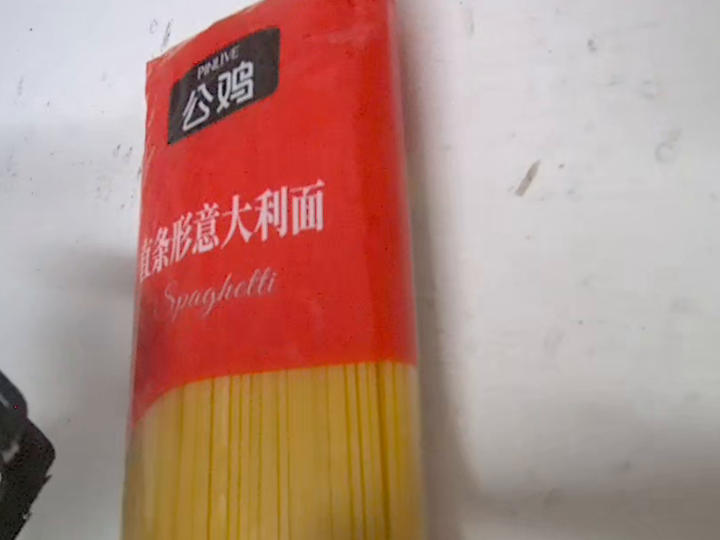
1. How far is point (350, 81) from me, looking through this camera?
approx. 150 mm
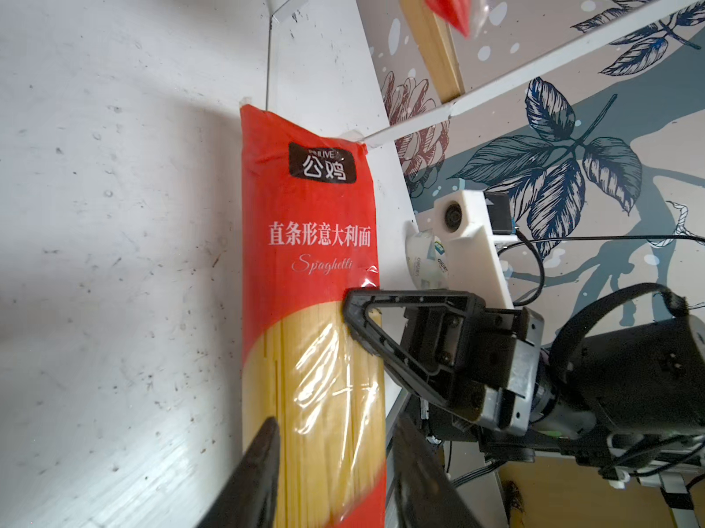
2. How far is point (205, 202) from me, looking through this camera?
approx. 195 mm
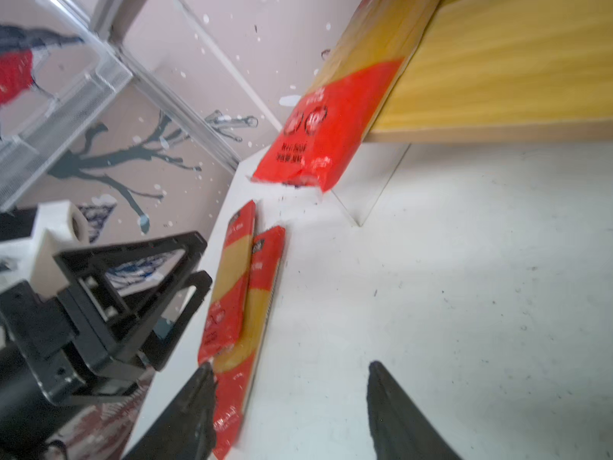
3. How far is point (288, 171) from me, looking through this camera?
approx. 186 mm
